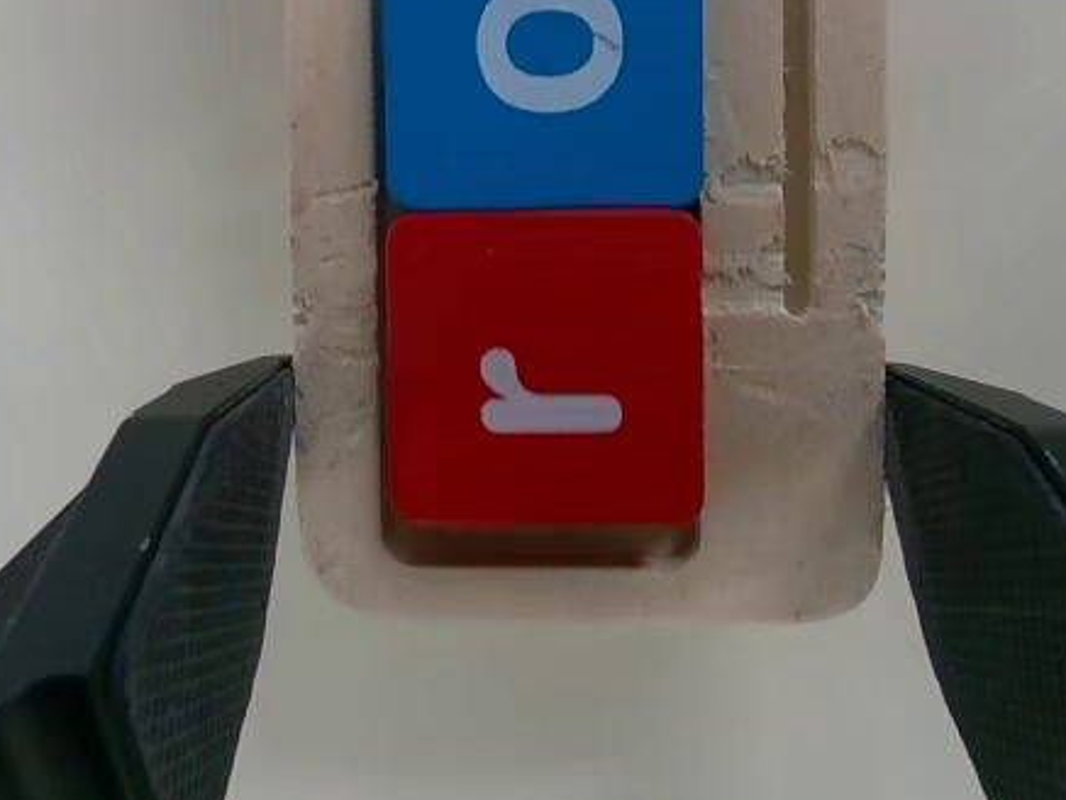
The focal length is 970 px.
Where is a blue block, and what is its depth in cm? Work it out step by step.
Position in the image: (545, 10)
Edge pixels: (384, 47), (701, 47)
Size in pixels = 701 - 384 = 317 px
Real size ~ 3.1 cm
Depth = focal length * real size / size in pixels = 970 * 3.1 / 317 = 9.5 cm
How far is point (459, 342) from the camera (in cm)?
9.4
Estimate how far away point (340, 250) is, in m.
0.10
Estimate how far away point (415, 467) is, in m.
0.10
